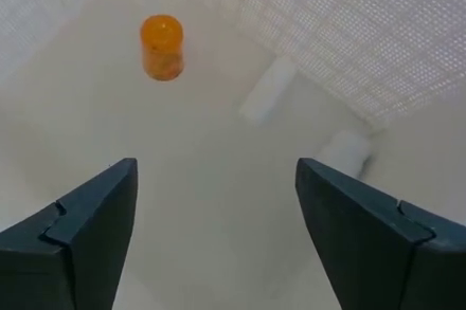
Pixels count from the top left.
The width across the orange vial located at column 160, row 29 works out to 3.4 cm.
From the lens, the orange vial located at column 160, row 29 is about 30.0 cm away.
